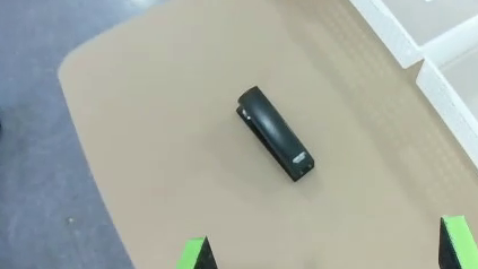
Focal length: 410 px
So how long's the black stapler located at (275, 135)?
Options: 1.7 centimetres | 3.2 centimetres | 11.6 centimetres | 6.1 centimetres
11.6 centimetres
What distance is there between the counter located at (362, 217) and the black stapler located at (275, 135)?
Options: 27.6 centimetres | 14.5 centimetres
14.5 centimetres
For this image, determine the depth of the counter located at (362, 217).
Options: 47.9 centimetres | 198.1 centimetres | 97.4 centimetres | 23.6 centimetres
47.9 centimetres
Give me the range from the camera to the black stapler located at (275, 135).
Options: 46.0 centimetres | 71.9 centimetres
46.0 centimetres
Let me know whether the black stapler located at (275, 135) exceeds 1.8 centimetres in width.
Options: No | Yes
Yes
